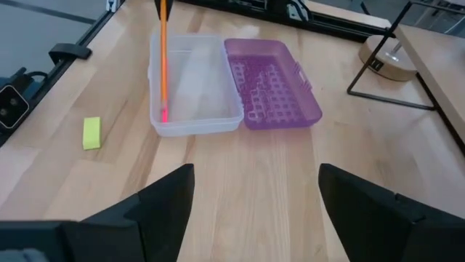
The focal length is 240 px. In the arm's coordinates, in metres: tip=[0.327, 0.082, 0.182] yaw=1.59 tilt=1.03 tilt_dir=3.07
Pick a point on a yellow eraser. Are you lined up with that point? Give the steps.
Yellow eraser: at (91, 134)
Where the gripper would land, going straight down: (217, 255)
Gap right in the image ≈ -0.177 m
Gap up in the image ≈ 0.138 m
Image right, in the arm's axes = (cos(yaw), sin(yaw)) = (cos(1.59), sin(1.59)) = (-0.019, 1.000)
Image up, in the arm's axes = (-sin(yaw), cos(yaw)) = (-1.000, -0.019)
Move = gap right × image right + gap up × image up = -0.177 × (-0.019, 1.000) + 0.138 × (-1.000, -0.019) = (-0.135, -0.180) m
Goal = tip + move = (0.327, 0.082) + (-0.135, -0.180) = (0.192, -0.098) m
Distance to move = √((-0.135)² + (-0.180)²) = 0.225 m
Lined up (within 0.02 m)? 0.225 ≥ 0.02, so no
